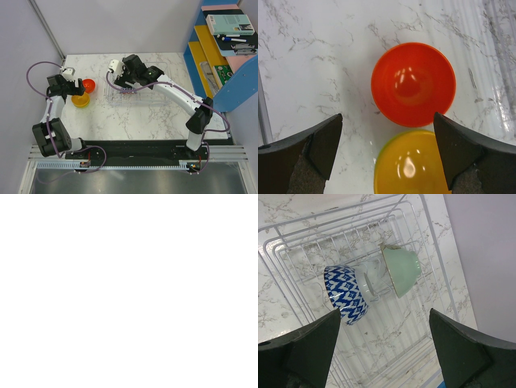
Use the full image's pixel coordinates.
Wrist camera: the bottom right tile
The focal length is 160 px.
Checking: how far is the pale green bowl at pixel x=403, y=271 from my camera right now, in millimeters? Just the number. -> 299
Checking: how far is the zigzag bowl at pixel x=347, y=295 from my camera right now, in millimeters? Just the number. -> 244
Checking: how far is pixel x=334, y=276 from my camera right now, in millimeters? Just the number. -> 248
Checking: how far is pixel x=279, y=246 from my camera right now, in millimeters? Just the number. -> 306
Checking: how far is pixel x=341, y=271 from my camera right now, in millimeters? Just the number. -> 257
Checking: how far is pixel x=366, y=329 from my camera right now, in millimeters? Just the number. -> 403
